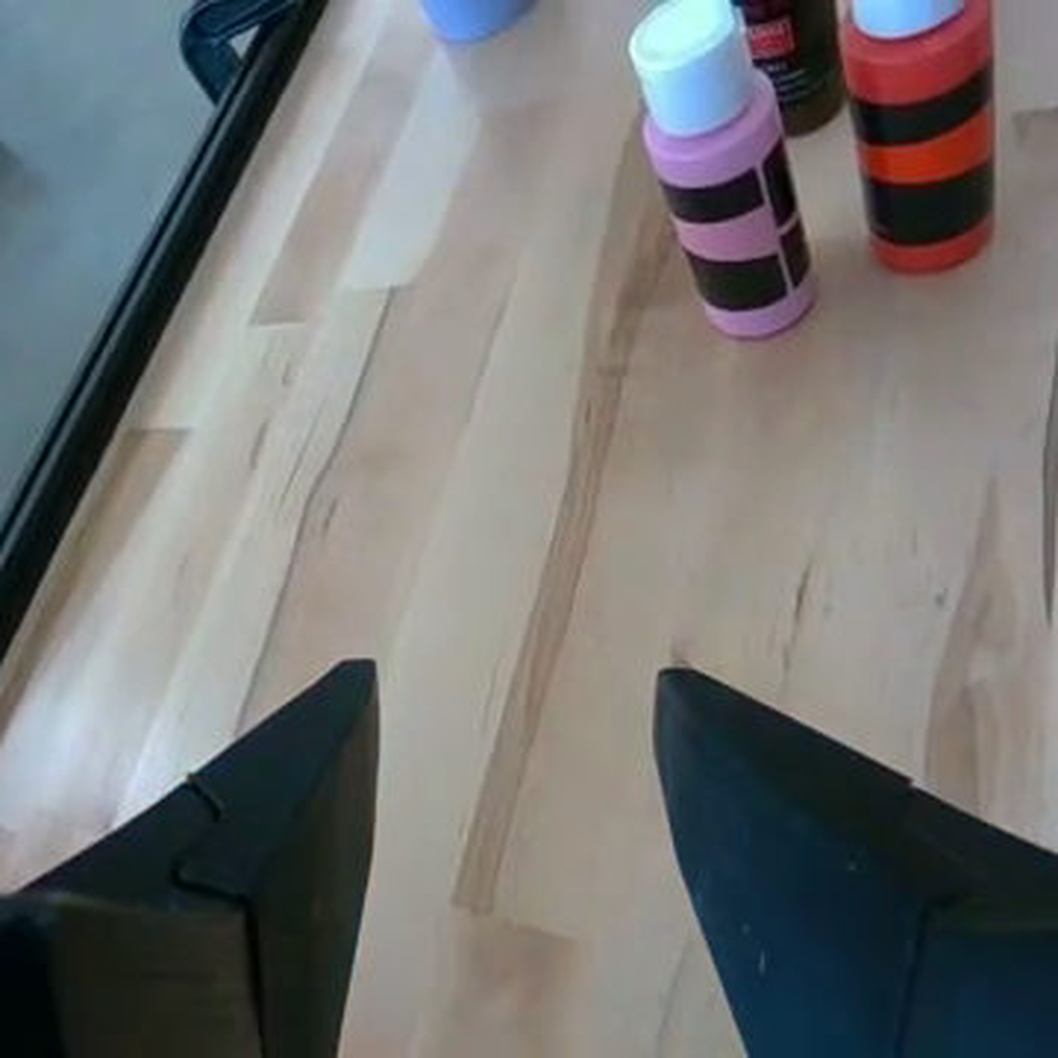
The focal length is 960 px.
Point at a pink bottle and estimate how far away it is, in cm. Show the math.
Position in the image: (712, 119)
Edge pixels: (661, 183), (783, 152)
Size in the image = √((783 − 661)² + (183 − 152)²) = 126 px
True size ≈ 3.1 cm
Distance from the camera = focal length × true size / size in the image = 960 × 3.1 / 126 = 23.6 cm
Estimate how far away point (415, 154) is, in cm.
42.4
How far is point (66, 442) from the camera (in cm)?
41.6
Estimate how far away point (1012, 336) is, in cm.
25.6
